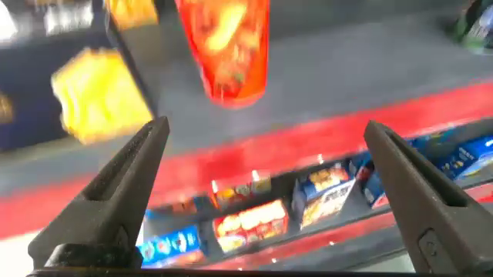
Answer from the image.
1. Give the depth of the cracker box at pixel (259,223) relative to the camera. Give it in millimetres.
I'd say 482 mm.
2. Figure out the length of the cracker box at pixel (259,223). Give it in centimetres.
It comes to about 14.4 cm.
